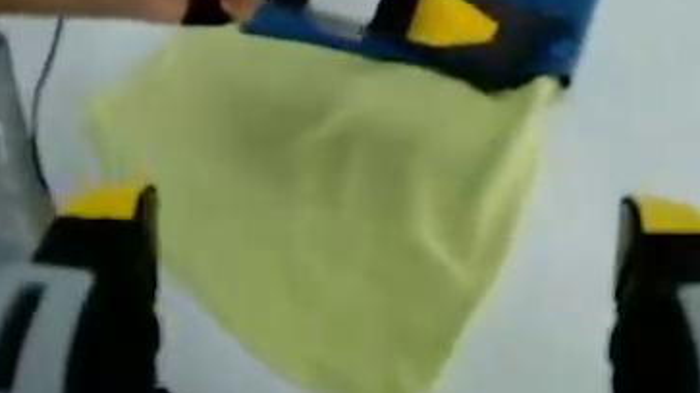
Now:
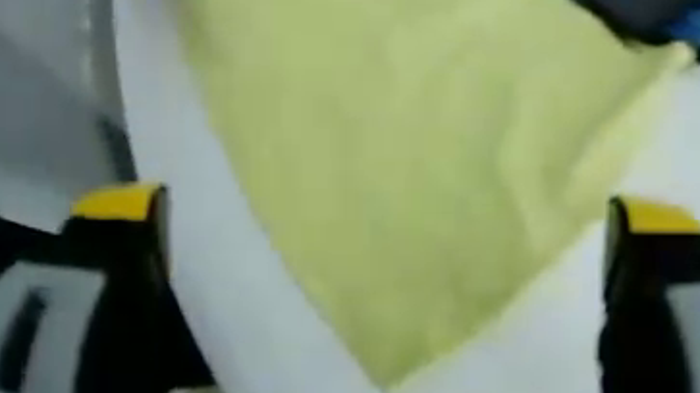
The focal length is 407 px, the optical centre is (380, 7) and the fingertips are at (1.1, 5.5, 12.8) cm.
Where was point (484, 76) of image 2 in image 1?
[375, 161]
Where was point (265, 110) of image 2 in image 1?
[201, 239]
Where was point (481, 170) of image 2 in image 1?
[394, 243]
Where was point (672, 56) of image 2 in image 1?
[537, 92]
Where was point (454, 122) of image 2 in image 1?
[359, 209]
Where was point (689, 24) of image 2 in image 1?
[550, 56]
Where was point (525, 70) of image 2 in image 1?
[408, 146]
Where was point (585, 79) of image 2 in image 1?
[462, 139]
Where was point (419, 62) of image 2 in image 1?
[314, 167]
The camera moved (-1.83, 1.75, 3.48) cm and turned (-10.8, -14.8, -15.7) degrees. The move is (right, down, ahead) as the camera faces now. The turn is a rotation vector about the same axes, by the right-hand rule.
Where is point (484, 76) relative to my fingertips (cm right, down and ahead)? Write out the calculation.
In image 1: (375, 161)
Lens distortion: too large to triangulate
Estimated depth ~ 21.3 cm
Right of the camera ~ 5.7 cm
Down from the camera ~ 3.7 cm
From the fingertips = (right, down, depth) - fingertips = (5.7, 3.7, 21.3) - (1.1, 5.5, 12.8) = (4.6, -1.8, 8.5) cm
Is that point where the fingertips would close? no
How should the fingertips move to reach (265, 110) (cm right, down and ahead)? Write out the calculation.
In image 1: (201, 239)
Lens distortion: too large to triangulate
Estimated depth ~ 21.6 cm
Right of the camera ~ -6.4 cm
Down from the camera ~ 5.8 cm
From the fingertips = (right, down, depth) - fingertips = (-6.4, 5.8, 21.6) - (1.1, 5.5, 12.8) = (-7.5, 0.3, 8.8) cm
Is that point where the fingertips would close? no
